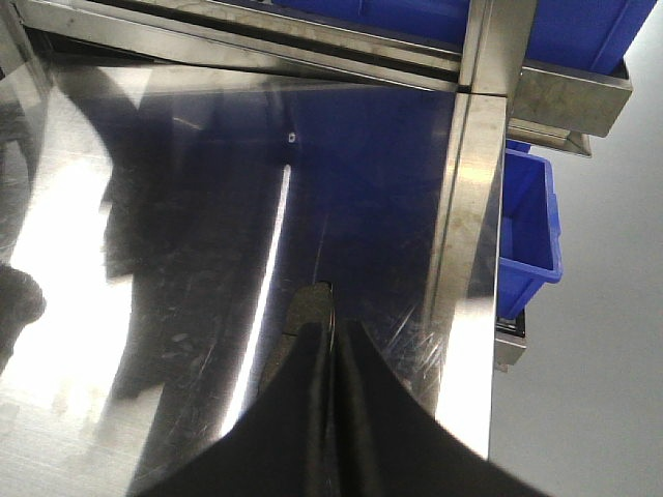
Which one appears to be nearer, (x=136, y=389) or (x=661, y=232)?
(x=136, y=389)

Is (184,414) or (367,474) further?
(184,414)

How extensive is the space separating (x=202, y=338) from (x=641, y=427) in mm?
1079

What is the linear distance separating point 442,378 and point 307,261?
0.140 metres

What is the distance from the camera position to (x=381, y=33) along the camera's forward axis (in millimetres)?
630

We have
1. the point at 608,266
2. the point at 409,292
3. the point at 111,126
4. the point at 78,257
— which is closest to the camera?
the point at 409,292

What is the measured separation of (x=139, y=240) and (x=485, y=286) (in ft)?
0.934

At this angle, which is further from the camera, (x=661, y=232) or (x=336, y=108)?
(x=661, y=232)

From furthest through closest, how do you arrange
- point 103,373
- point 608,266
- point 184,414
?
point 608,266, point 103,373, point 184,414

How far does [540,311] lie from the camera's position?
4.190 feet

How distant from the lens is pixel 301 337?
0.350ft

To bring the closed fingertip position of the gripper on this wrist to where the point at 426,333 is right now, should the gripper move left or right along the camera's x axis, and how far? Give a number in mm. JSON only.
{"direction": "right", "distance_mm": 67}

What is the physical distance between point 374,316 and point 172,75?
1.426 feet

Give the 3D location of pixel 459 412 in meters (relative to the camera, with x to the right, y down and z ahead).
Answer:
(0.080, 0.113, 0.319)

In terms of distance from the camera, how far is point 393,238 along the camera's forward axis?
0.427m

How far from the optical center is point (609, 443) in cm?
105.4

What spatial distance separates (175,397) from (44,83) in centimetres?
48.9

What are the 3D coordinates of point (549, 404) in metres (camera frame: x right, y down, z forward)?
(0.473, 0.376, 1.116)

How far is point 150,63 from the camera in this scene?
0.660m

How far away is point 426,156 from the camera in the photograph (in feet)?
1.659

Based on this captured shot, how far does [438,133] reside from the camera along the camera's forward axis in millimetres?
534

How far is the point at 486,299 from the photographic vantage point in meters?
0.379

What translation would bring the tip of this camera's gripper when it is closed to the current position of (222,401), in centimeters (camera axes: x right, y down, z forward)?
(-7.0, 7.9, 20.9)

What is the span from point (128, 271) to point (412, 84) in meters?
0.389

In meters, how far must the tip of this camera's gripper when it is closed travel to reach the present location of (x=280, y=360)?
0.221

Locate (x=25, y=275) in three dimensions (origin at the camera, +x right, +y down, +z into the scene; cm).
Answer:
(-24.4, 3.6, 41.1)

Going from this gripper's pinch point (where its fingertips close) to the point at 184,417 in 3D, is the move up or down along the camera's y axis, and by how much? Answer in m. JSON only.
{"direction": "down", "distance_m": 0.087}
